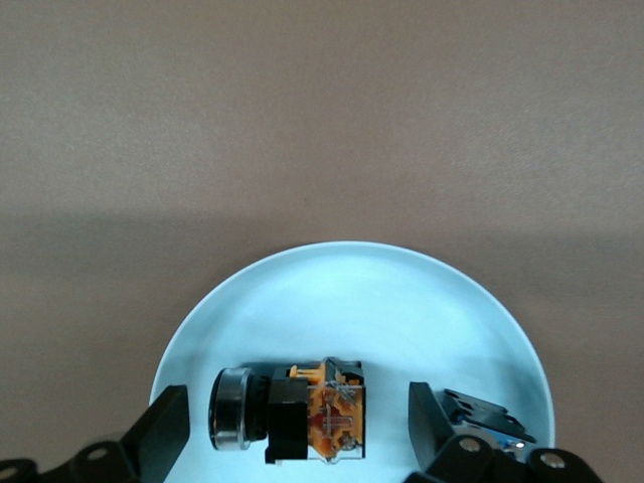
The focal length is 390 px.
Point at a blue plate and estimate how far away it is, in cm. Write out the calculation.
Pixel: (387, 307)
Opposite edges: (160, 362), (539, 362)
Apparent size = 539 - 160 = 379 px
Actual size: about 16.9 cm
Depth = focal length * actual size / apparent size = 390 * 16.9 / 379 = 17.4 cm
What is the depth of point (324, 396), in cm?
16.6
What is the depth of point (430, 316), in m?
0.18
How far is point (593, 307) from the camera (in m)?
0.18
